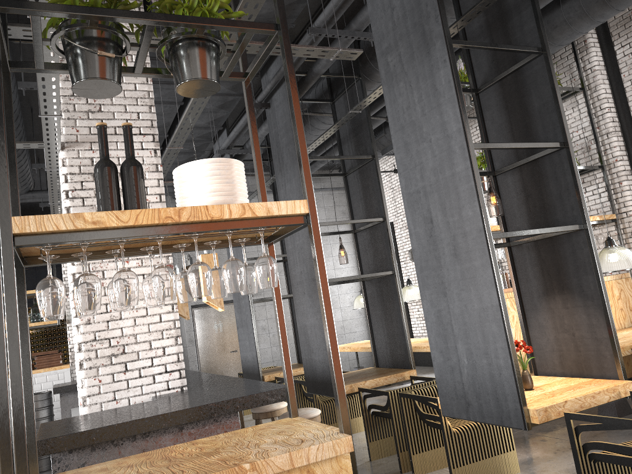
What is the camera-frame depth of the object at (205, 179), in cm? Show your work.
Edges: (173, 177), (245, 177)
Actual span across the line of sight ≈ 34.1 cm
Span in pixels = 245 - 173 = 72 px
Focal length ≈ 550 px
Depth = focal length * actual span / span in pixels = 550 * 34.1 / 72 = 260.5 cm
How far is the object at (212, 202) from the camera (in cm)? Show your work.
Edges: (176, 202), (248, 199)
Actual span across the line of sight ≈ 34.0 cm
Span in pixels = sqrt((248 - 176)^2 + (202 - 199)^2) = 72 px
Depth = focal length * actual span / span in pixels = 550 * 34.0 / 72 = 259.7 cm
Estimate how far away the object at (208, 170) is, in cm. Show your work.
Edges: (173, 170), (244, 165)
Actual span across the line of sight ≈ 33.4 cm
Span in pixels = sqrt((244 - 173)^2 + (170 - 165)^2) = 71 px
Depth = focal length * actual span / span in pixels = 550 * 33.4 / 71 = 258.7 cm
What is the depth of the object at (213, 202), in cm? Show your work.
Edges: (181, 205), (249, 202)
Actual span across the line of sight ≈ 31.7 cm
Span in pixels = sqrt((249 - 181)^2 + (205 - 202)^2) = 68 px
Depth = focal length * actual span / span in pixels = 550 * 31.7 / 68 = 256.4 cm
